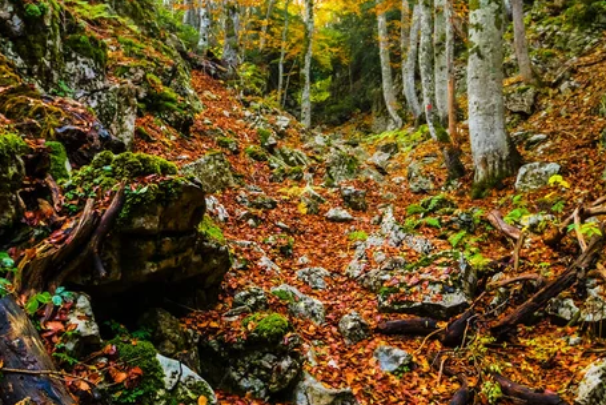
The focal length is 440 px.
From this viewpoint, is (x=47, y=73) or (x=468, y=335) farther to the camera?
(x=47, y=73)

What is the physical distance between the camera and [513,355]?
4.88 metres

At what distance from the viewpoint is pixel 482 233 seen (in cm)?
744

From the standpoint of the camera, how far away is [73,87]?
276 inches

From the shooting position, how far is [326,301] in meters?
6.24

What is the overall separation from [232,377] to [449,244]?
4.39 m

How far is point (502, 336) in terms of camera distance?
5114mm

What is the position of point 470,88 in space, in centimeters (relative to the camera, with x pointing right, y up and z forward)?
(332, 225, 855)

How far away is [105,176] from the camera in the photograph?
4.18m

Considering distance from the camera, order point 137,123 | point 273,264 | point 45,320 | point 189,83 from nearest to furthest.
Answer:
point 45,320 < point 273,264 < point 137,123 < point 189,83

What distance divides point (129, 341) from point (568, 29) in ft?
54.6

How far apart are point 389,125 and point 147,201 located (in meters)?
20.1

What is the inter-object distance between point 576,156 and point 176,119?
815 cm

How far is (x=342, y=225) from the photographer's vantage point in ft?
29.8

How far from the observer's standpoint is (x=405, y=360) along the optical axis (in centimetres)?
504

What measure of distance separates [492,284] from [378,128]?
19878mm

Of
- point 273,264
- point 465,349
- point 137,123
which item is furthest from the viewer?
point 137,123

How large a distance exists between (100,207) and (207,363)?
173cm

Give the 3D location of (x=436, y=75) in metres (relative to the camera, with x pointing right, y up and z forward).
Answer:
(3.81, 3.63, 12.40)

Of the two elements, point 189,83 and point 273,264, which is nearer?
point 273,264

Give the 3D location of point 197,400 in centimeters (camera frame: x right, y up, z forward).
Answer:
(-79, -149, 343)

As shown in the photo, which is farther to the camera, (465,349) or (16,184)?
(465,349)

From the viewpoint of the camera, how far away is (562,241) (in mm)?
5983
